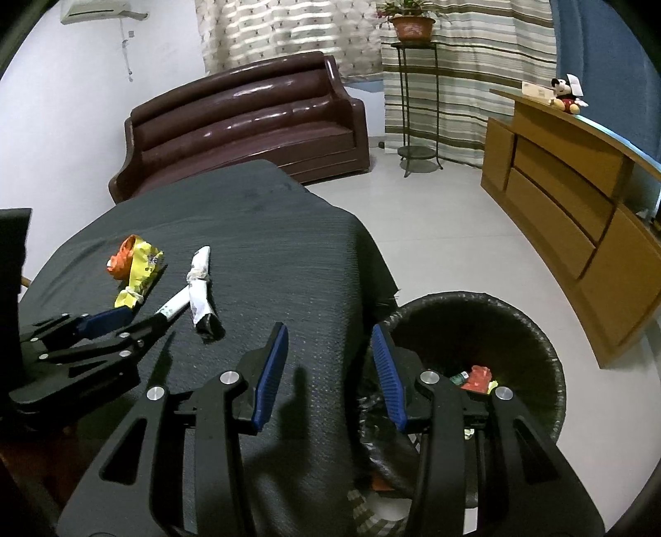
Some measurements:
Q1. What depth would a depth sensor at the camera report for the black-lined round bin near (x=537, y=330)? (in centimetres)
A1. 22.4 cm

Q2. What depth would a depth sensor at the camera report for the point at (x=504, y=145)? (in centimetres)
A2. 99.7 cm

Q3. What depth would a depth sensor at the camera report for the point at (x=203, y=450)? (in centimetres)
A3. 4.4 cm

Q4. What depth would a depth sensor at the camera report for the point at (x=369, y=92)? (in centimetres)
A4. 177.1 cm

